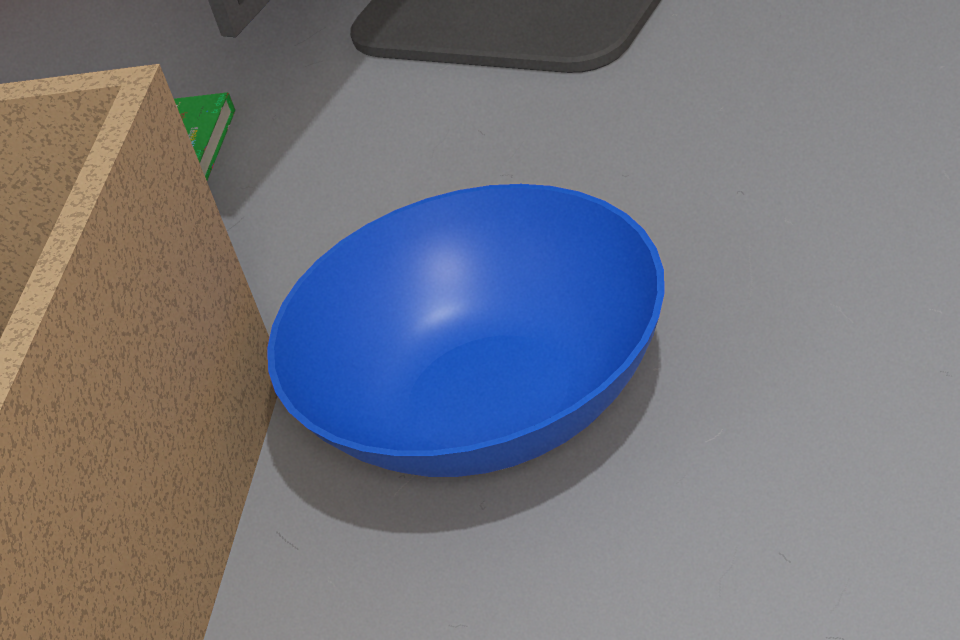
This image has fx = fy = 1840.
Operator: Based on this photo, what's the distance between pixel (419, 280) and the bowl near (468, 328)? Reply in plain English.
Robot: It's about 3.1 centimetres.
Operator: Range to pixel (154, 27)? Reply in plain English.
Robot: It's about 111.5 centimetres away.
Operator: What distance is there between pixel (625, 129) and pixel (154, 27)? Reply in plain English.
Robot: Straight line: 34.1 centimetres.
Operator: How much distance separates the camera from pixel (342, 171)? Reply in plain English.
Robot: It's about 95.2 centimetres away.
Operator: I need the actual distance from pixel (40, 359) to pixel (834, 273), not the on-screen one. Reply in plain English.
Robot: Looks like 35.8 centimetres.
